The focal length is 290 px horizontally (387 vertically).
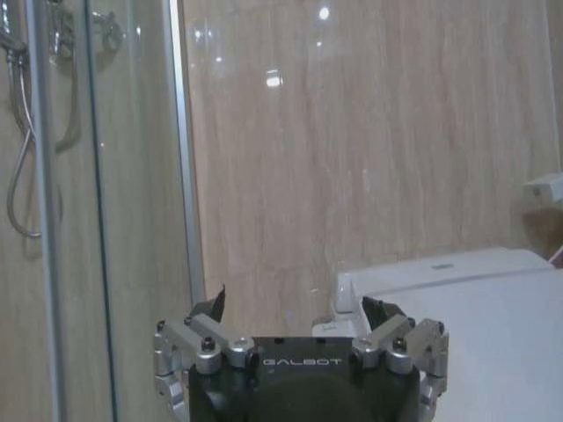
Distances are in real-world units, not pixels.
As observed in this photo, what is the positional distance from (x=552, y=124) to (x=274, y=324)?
0.857m

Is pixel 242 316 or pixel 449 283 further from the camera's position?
pixel 242 316

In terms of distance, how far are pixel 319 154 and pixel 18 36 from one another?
91.6cm

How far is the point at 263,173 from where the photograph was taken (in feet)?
2.730

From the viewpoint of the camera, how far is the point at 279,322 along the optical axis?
787 mm

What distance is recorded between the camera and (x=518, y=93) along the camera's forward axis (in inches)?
30.46

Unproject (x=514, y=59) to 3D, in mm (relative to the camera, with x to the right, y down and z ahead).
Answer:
(647, -326, 782)

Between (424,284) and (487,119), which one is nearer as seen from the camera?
(424,284)

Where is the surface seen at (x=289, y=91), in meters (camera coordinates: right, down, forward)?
(0.023, -0.277, 0.851)

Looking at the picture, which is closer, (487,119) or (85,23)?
(85,23)

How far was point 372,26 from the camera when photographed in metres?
0.843

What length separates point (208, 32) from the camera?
0.890 meters

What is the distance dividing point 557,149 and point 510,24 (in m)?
0.288

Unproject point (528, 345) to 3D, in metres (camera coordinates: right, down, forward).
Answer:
(0.388, 0.154, 0.442)

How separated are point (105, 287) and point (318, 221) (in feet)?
1.757

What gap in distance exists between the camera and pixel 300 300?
791 mm

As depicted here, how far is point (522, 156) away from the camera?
2.507 ft

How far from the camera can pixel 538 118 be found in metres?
0.763

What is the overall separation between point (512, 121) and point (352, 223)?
0.484 m

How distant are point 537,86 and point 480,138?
0.592 ft

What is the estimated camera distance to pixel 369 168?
32.09 inches
